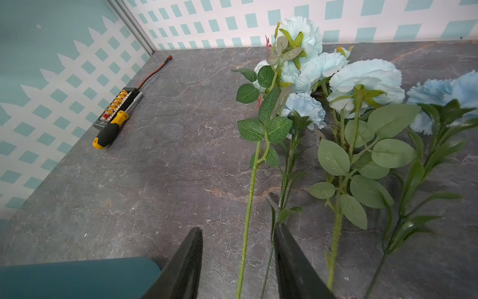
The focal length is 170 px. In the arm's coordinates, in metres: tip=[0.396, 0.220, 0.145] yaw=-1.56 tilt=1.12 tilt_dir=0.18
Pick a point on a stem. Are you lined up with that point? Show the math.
Stem: at (244, 248)
Going straight down, the gripper lands at: (273, 258)
Gap right in the picture ≈ -0.026 m
Gap up in the picture ≈ 0.007 m
Picture right, in the arm's axes = (cos(yaw), sin(yaw)) = (cos(-1.56), sin(-1.56)) = (0.011, -1.000)
Picture up, in the arm's axes = (-sin(yaw), cos(yaw)) = (1.000, 0.011)
Move = gap right × picture right + gap up × picture up = -0.026 × (0.011, -1.000) + 0.007 × (1.000, 0.011) = (0.007, 0.026) m
New position = tip + move = (0.396, 0.220) + (0.007, 0.026) = (0.403, 0.246) m
Distance to move = √(0.007² + 0.026²) = 0.027 m
Lined up (within 0.02 m)? 0.027 ≥ 0.02, so no
